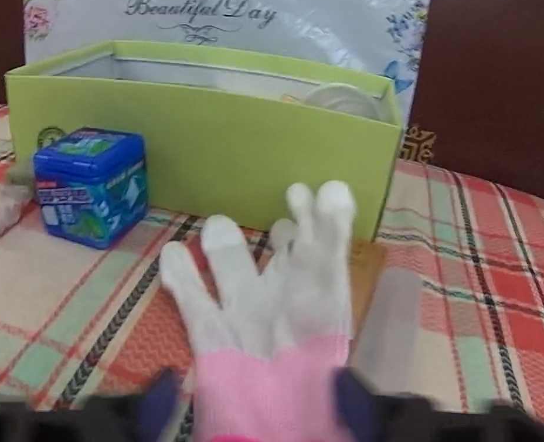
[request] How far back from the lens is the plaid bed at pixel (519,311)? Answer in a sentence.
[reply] Its depth is about 0.25 m.
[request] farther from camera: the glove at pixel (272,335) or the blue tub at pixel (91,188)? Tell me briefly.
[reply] The blue tub, by depth.
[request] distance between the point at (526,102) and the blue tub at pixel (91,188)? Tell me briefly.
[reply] approx 0.43 m
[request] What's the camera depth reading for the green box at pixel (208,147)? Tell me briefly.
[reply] Maybe 0.26 m.
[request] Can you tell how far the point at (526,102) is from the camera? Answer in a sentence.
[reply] The depth is 0.40 m.
